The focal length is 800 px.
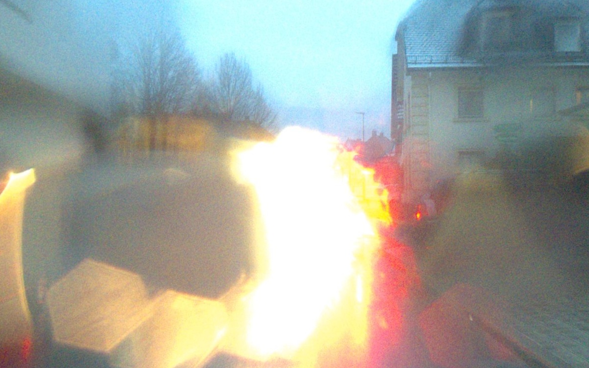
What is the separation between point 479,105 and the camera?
3393 cm

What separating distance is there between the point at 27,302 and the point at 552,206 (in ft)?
30.1

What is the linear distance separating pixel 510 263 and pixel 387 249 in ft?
23.1

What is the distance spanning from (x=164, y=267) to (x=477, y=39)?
16151mm

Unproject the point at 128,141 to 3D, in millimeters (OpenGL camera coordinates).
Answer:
(-6057, 1494, -29906)

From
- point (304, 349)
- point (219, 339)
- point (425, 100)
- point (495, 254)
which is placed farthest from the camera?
point (425, 100)

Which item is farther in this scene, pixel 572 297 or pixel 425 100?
pixel 425 100

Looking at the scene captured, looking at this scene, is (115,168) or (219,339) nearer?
(219,339)

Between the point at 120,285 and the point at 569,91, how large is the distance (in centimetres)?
1985

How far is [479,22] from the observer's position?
3421 centimetres

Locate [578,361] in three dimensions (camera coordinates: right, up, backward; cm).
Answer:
(259, -155, -707)

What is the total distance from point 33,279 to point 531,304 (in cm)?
663

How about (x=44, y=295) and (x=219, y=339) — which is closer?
(x=219, y=339)

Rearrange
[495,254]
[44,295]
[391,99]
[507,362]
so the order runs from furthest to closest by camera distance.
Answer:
1. [391,99]
2. [495,254]
3. [44,295]
4. [507,362]

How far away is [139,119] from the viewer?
1177 inches

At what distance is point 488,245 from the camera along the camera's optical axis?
14.4 m

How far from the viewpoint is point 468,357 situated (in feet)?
24.7

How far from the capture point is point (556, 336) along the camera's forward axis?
8325 millimetres

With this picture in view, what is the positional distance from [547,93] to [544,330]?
87.9 feet

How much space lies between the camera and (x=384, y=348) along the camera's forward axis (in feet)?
26.4

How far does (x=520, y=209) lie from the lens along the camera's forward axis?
14.4 meters

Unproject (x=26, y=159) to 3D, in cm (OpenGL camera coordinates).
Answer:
(-661, 57, -2052)

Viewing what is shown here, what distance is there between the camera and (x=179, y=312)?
30058 millimetres
